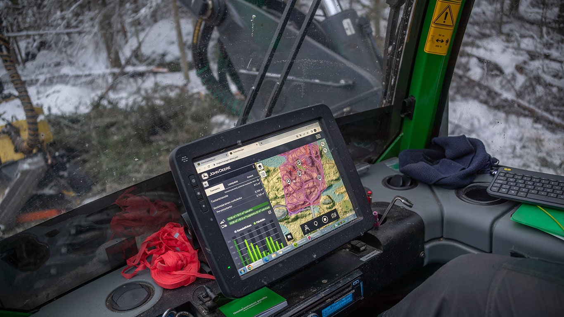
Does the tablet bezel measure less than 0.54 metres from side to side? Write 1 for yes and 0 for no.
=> 1
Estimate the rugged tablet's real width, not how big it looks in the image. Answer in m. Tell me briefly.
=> About 0.284 metres, judging by the image.
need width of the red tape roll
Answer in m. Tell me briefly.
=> About 0.161 metres across.
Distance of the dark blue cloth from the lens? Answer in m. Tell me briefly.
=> Estimated at 1.291 metres.
